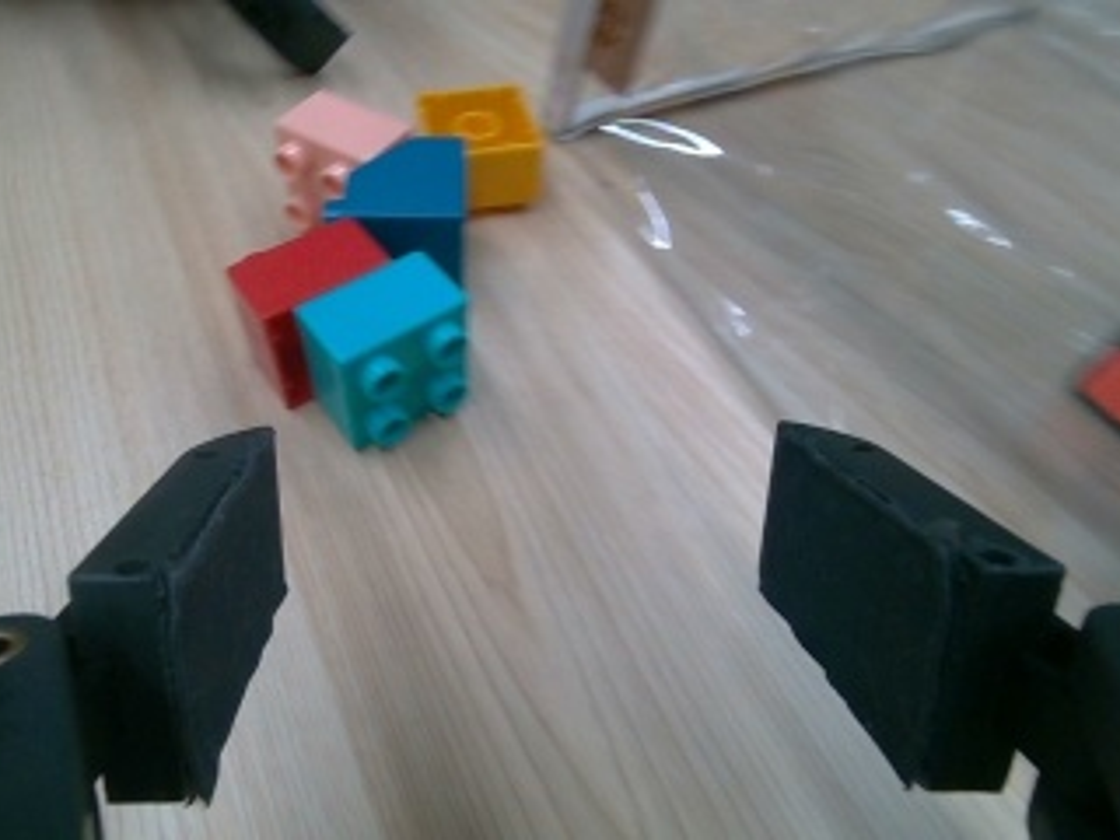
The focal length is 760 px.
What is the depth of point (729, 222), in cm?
22.2
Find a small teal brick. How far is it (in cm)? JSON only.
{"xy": [383, 327], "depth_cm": 15.6}
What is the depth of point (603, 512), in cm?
16.6
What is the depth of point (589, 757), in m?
0.14
